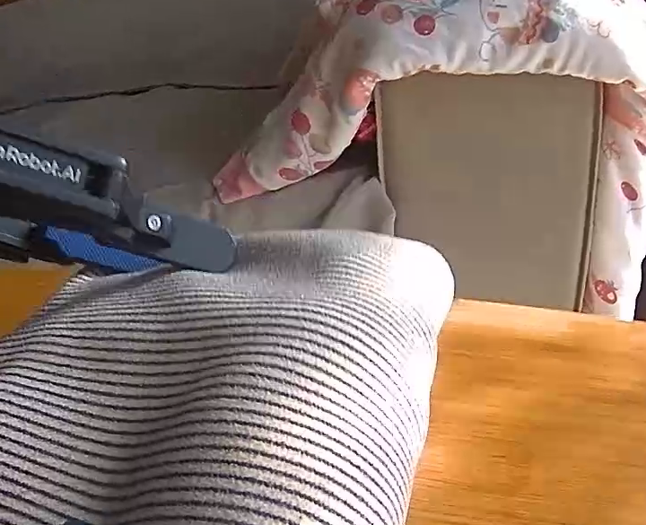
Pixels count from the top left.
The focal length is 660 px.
What's the camera's distance to the wooden table at [632, 448], in cm?
Answer: 24 centimetres
What's the camera depth reading for the floral blanket at [498, 8], in cm?
Answer: 60 centimetres
need distance the floral blanket at [498, 8] to the wooden table at [632, 448]
Answer in cm.
Answer: 49 centimetres
Depth to the surface at [186, 6], please. Answer in cm.
Answer: 138 centimetres
How far from the camera would you say the surface at [225, 488] is, in cm?
Answer: 12 centimetres
